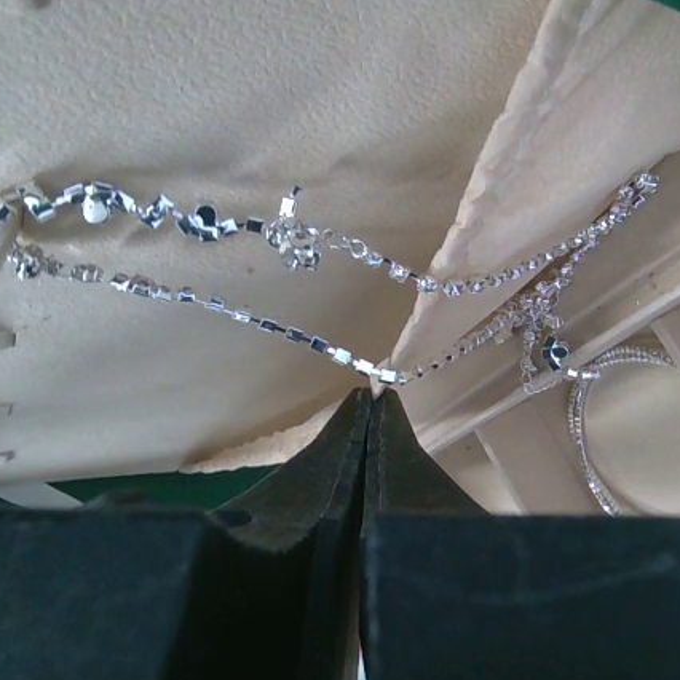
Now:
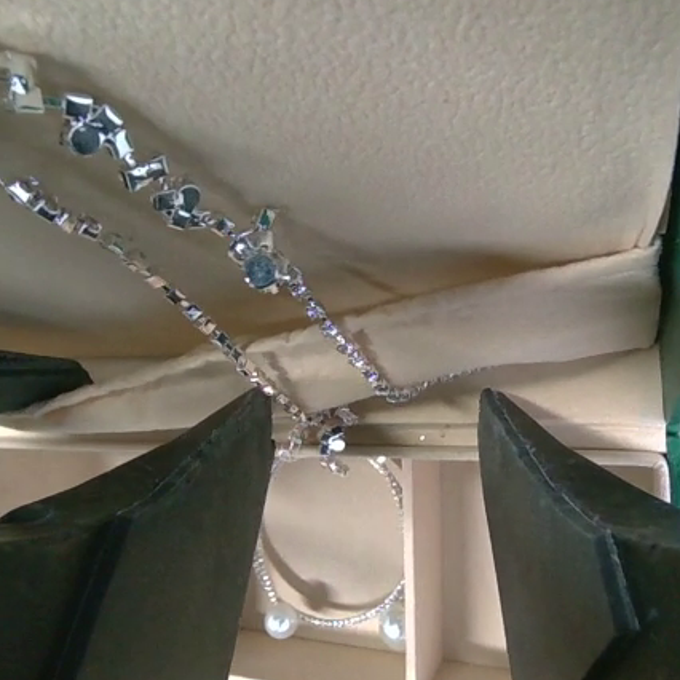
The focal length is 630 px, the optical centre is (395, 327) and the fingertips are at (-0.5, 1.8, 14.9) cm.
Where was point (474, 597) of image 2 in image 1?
out of view
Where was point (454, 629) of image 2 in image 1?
out of view
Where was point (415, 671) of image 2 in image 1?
out of view
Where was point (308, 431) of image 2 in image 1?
[535, 353]
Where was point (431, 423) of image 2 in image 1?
[635, 282]
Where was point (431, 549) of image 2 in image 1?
out of view
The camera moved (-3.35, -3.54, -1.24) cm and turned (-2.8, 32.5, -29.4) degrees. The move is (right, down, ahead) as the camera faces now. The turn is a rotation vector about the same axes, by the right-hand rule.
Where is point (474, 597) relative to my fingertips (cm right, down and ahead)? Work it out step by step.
Same point in image 1: out of view, so can't triangulate
Depth by eye ≈ 19.7 cm
Right of the camera = (x − centre x) × depth ÷ focal length = (474 − 395) × 19.7 ÷ 630 = 2.5 cm
Down from the camera = (y − centre y) × depth ÷ focal length = (597 − 327) × 19.7 ÷ 630 = 8.4 cm
From the fingertips = (right, down, depth) − fingertips = (2.5, 8.4, 19.7) − (-0.5, 1.8, 14.9) = (3.0, 6.6, 4.8) cm
If I closed now, would that point be between the fingertips? no
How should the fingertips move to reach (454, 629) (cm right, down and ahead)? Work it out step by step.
Same point in image 1: out of view, so can't triangulate
Depth by eye ≈ 19.9 cm
Right of the camera = (x − centre x) × depth ÷ focal length = (454 − 395) × 19.9 ÷ 630 = 1.9 cm
Down from the camera = (y − centre y) × depth ÷ focal length = (629 − 327) × 19.9 ÷ 630 = 9.5 cm
From the fingertips = (right, down, depth) − fingertips = (1.9, 9.5, 19.9) − (-0.5, 1.8, 14.9) = (2.4, 7.7, 5.0) cm
If I closed now, would that point be between the fingertips? no
